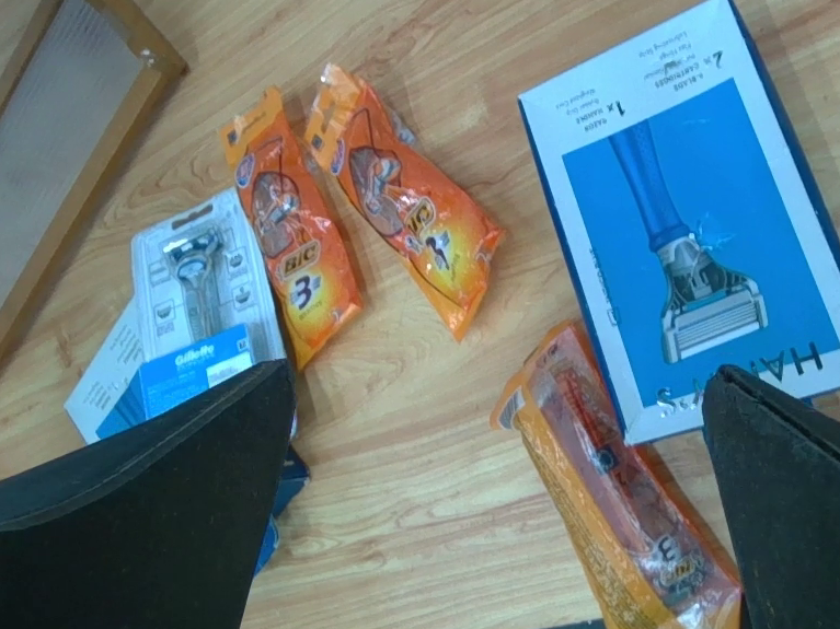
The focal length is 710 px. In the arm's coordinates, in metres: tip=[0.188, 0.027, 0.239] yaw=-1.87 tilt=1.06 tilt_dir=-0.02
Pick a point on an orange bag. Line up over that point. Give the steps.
Orange bag: at (415, 207)
Where the gripper would land: (707, 369)
Error right in the image ~ -0.157 m
Error up in the image ~ 0.096 m
Image right, in the arm's axes = (cos(yaw), sin(yaw)) = (cos(-1.87), sin(-1.87)) = (-0.295, -0.956)
Image up, in the arm's axes = (-sin(yaw), cos(yaw)) = (0.956, -0.295)
Move = error right * image right + error up * image up = -0.157 * (-0.295, -0.956) + 0.096 * (0.956, -0.295) = (0.138, 0.122) m
Goal = tip + move = (0.188, 0.027) + (0.138, 0.122) = (0.326, 0.149) m
Length of the move = sqrt(0.138**2 + 0.122**2) = 0.184 m
Lined up to begin with (within 0.02 m)? 0.184 >= 0.02, so no
